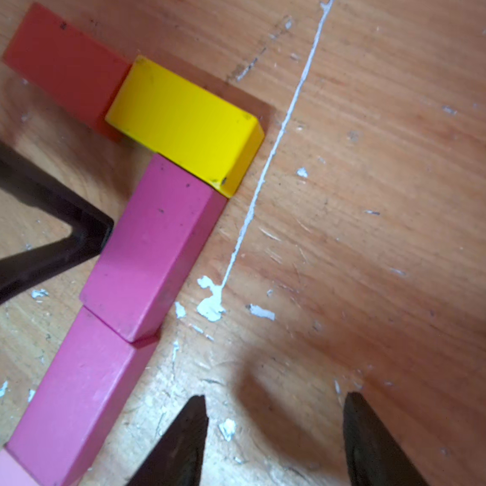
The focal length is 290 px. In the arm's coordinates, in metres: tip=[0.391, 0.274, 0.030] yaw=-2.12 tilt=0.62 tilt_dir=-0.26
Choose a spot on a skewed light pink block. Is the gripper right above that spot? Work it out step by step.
Skewed light pink block: at (95, 369)
Spot straight below the gripper: (286, 396)
Error right in the image ≈ -0.071 m
Error up in the image ≈ 0.009 m
Image right, in the arm's axes = (cos(yaw), sin(yaw)) = (cos(-2.12), sin(-2.12)) = (-0.522, -0.853)
Image up, in the arm's axes = (-sin(yaw), cos(yaw)) = (0.853, -0.522)
Move = error right · image right + error up · image up = -0.071 · (-0.522, -0.853) + 0.009 · (0.853, -0.522) = (0.045, 0.056) m
New position = tip + move = (0.391, 0.274) + (0.045, 0.056) = (0.436, 0.330) m
Distance to move = √(0.045² + 0.056²) = 0.072 m
Lined up (within 0.02 m)? 0.072 ≥ 0.02, so no
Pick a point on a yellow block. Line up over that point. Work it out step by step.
Yellow block: at (164, 111)
Spot straight below the gripper: (286, 396)
Error right in the image ≈ -0.046 m
Error up in the image ≈ 0.102 m
Image right, in the arm's axes = (cos(yaw), sin(yaw)) = (cos(-2.12), sin(-2.12)) = (-0.522, -0.853)
Image up, in the arm's axes = (-sin(yaw), cos(yaw)) = (0.853, -0.522)
Move = error right · image right + error up · image up = -0.046 · (-0.522, -0.853) + 0.102 · (0.853, -0.522) = (0.111, -0.014) m
New position = tip + move = (0.391, 0.274) + (0.111, -0.014) = (0.502, 0.260) m
Distance to move = √(0.111² + (-0.014)²) = 0.112 m
Already lined up (within 0.02 m)? 0.112 ≥ 0.02, so no
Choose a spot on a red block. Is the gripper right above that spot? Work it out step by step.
Red block: at (53, 54)
Spot straight below the gripper: (286, 396)
Error right in the image ≈ -0.102 m
Error up in the image ≈ 0.132 m
Image right, in the arm's axes = (cos(yaw), sin(yaw)) = (cos(-2.12), sin(-2.12)) = (-0.522, -0.853)
Image up, in the arm's axes = (-sin(yaw), cos(yaw)) = (0.853, -0.522)
Move = error right · image right + error up · image up = -0.102 · (-0.522, -0.853) + 0.132 · (0.853, -0.522) = (0.166, 0.018) m
New position = tip + move = (0.391, 0.274) + (0.166, 0.018) = (0.557, 0.292) m
Distance to move = √(0.166² + 0.018²) = 0.167 m
Lined up (within 0.02 m)? 0.167 ≥ 0.02, so no
